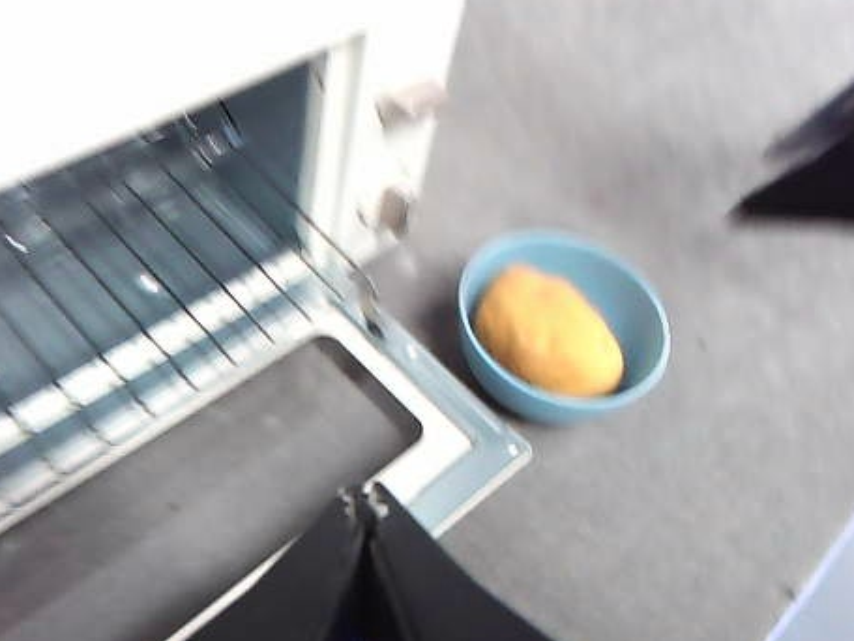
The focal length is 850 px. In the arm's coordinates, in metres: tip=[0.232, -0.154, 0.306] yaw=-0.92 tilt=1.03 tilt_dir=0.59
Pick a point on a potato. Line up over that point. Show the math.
Potato: at (534, 323)
Where the gripper would land: below the image
Offset right in the image ≈ 0.121 m
Offset up in the image ≈ 0.258 m
Image right, in the arm's axes = (cos(yaw), sin(yaw)) = (cos(-0.92), sin(-0.92)) = (0.606, -0.796)
Image up, in the arm's axes = (-sin(yaw), cos(yaw)) = (0.796, 0.606)
Move = offset right × image right + offset up × image up = 0.121 × (0.606, -0.796) + 0.258 × (0.796, 0.606) = (0.279, 0.060) m
New position = tip + move = (0.232, -0.154) + (0.279, 0.060) = (0.511, -0.094) m
Length of the move = √(0.279² + 0.060²) = 0.285 m
Lined up to begin with (within 0.02 m)? 0.285 ≥ 0.02, so no
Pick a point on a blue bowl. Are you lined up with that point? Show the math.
Blue bowl: at (618, 291)
Where the gripper would land: below the image
Offset right in the image ≈ 0.179 m
Offset up in the image ≈ 0.291 m
Image right, in the arm's axes = (cos(yaw), sin(yaw)) = (cos(-0.92), sin(-0.92)) = (0.606, -0.796)
Image up, in the arm's axes = (-sin(yaw), cos(yaw)) = (0.796, 0.606)
Move = offset right × image right + offset up × image up = 0.179 × (0.606, -0.796) + 0.291 × (0.796, 0.606) = (0.340, 0.034) m
New position = tip + move = (0.232, -0.154) + (0.340, 0.034) = (0.572, -0.120) m
Length of the move = √(0.340² + 0.034²) = 0.342 m
Lined up (within 0.02 m)? 0.342 ≥ 0.02, so no
